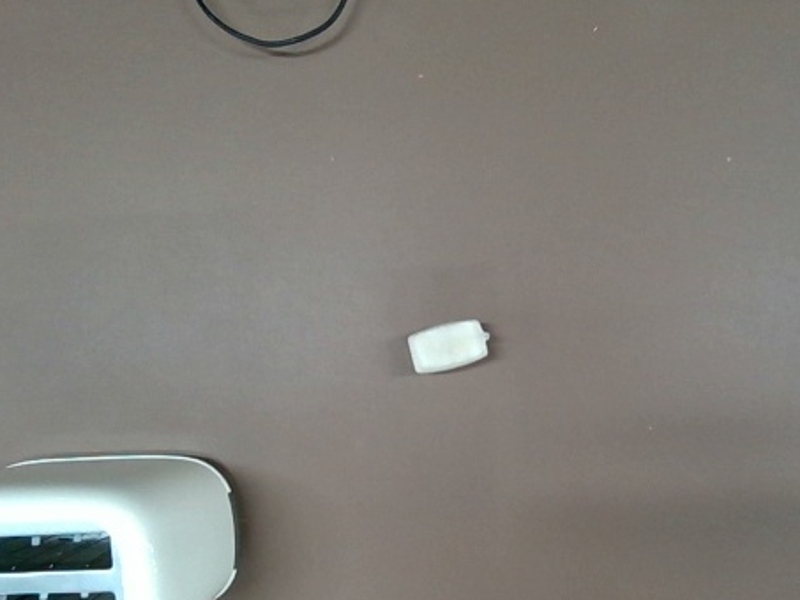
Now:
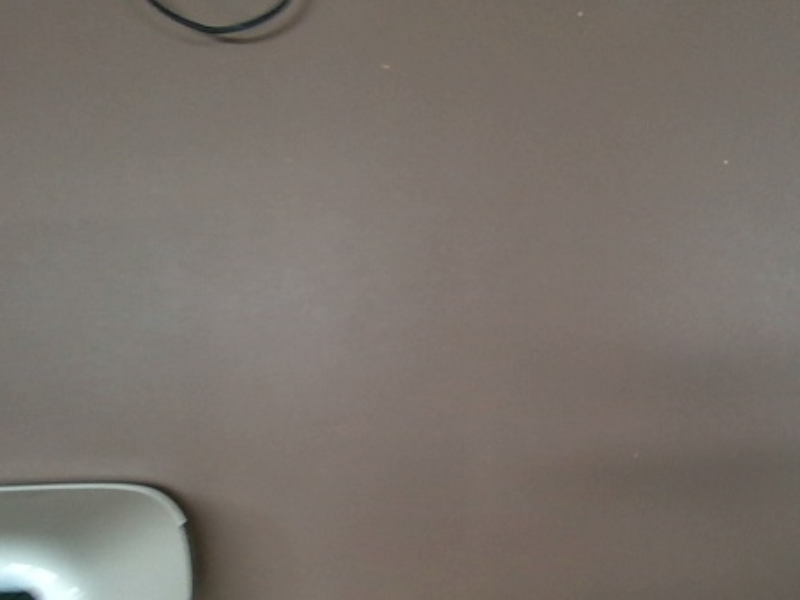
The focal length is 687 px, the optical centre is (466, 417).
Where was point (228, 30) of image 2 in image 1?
[280, 45]
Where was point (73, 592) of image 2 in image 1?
[137, 543]
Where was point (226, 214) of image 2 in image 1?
[275, 208]
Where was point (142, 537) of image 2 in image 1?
[196, 499]
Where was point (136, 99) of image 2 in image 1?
[195, 106]
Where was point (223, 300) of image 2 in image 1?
[270, 286]
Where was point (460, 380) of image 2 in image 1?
[487, 359]
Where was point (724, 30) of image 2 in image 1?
[725, 42]
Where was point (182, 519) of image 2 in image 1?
[228, 489]
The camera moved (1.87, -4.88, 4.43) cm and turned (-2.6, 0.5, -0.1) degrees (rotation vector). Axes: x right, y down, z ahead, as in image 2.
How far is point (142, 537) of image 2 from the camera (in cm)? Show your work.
In image 1: (196, 499)
Lens distortion: small
Corrected for the turn = (196, 499) rotated by (2.6, -0.5, 0.1) degrees = (190, 467)
Disparity in y = 467 - 537 = -70 px
Pixels from centre = 467 - 417 = 50 px
Depth = (focal length * move down - pixels from centre * move ahead) / disparity = (687 * (-4.88) - 50 * 4.43) / (-70) = (-3352.56 - 221.5) / (-70) = -3574.06 / (-70) = 51.1 cm
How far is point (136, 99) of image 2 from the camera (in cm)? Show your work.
In image 1: (195, 106)
Lens distortion: small
Corrected for the turn = (195, 106) rotated by (2.6, -0.5, 0.1) degrees = (183, 66)
Disparity in x = 183 - 136 = 47 px
Pixels from centre = 183 - 466 = -283 px
Depth = (focal length * move right - pixels from centre * move ahead) / disparity = (687 * 1.87 - (-283) * 4.43) / 47 = (1284.69 - (-1253.69)) / 47 = 2538.38 / 47 = 54.0 cm
